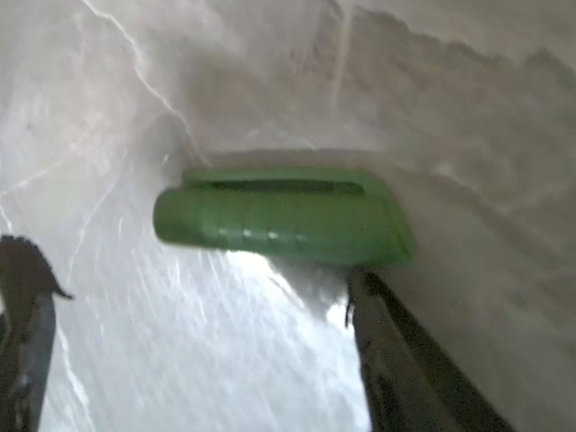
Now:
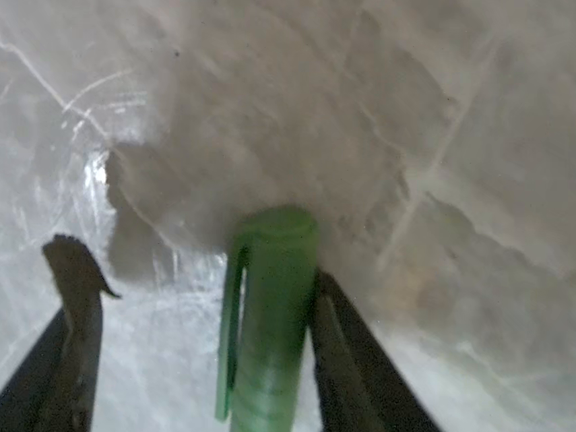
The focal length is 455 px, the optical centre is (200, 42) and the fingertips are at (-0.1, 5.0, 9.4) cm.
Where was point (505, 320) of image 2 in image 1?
[477, 128]
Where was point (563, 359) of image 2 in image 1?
[564, 167]
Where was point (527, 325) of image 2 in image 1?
[503, 130]
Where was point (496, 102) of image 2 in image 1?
out of view
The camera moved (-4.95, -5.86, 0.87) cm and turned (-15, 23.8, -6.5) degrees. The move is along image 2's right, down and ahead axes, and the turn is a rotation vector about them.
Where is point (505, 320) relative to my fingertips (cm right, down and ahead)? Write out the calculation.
Match in image 1: (477, 128)
Lens distortion: small
Corrected for the turn = (477, 128) rotated by (15, -23.8, 6.5) degrees = (254, 19)
Shift in y = 19 − 320 = -301 px
Pixels from centre = 19 − 42 = -23 px
Depth = (focal length × move down − pixels from centre × move ahead) ÷ shift = (455 × (-5.86) − (-23) × 0.87) ÷ (-301) = (-2666.3 − (-20.01)) ÷ (-301) = -2646.29 ÷ (-301) = 8.8 cm
Right of the camera ≈ 5.9 cm
Down from the camera ≈ 5.0 cm
From the fingertips = (right, down, depth) − fingertips = (5.9, 5.0, 8.8) − (-0.1, 5.0, 9.4) = (6.0, 0.0, -0.6) cm
Between the fingers? no
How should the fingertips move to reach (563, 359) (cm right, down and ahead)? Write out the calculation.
Match in image 1: (564, 167)
Lens distortion: small
Corrected for the turn = (564, 167) rotated by (15, -23.8, 6.5) degrees = (307, 54)
Shift in y = 54 − 359 = -305 px
Pixels from centre = 54 − 42 = 12 px
Depth = (focal length × move down − pixels from centre × move ahead) ÷ shift = (455 × (-5.86) − 12 × 0.87) ÷ (-305) = (-2666.3 − 10.44) ÷ (-305) = -2676.74 ÷ (-305) = 8.8 cm
Right of the camera ≈ 7.0 cm
Down from the camera ≈ 5.7 cm
From the fingertips = (right, down, depth) − fingertips = (7.0, 5.7, 8.8) − (-0.1, 5.0, 9.4) = (7.1, 0.7, -0.6) cm
Between the fingers? no
